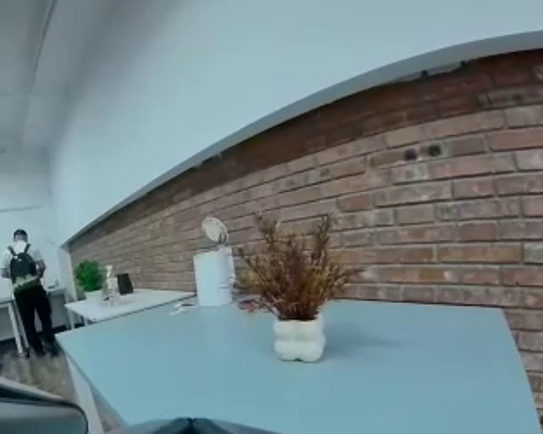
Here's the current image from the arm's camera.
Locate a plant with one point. 296,286
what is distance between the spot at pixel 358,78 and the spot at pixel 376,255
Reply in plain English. It comes to 20.1 inches.
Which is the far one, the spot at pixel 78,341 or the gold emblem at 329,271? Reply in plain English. No gold emblem in view, so I can't say.
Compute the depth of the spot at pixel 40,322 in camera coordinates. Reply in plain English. The camera is 87.6 inches from the spot at pixel 40,322.
